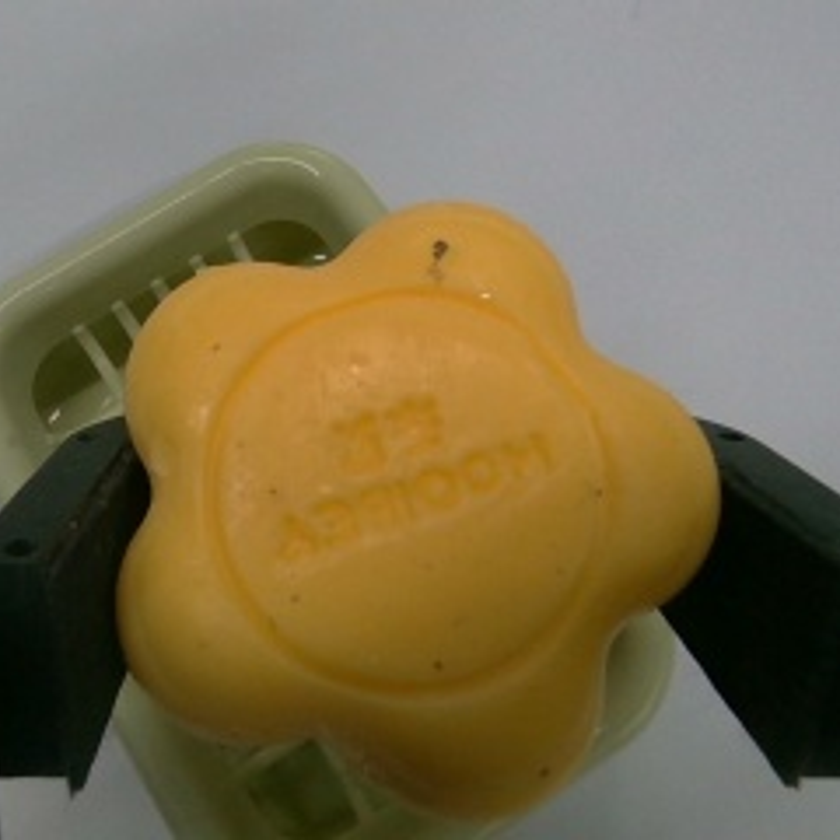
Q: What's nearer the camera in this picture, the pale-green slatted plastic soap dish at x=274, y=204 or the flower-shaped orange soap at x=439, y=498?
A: The flower-shaped orange soap
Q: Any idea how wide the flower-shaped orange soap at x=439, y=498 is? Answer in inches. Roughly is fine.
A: About 2in
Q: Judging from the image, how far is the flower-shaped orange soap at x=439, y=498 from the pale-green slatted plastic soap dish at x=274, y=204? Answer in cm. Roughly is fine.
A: About 10cm
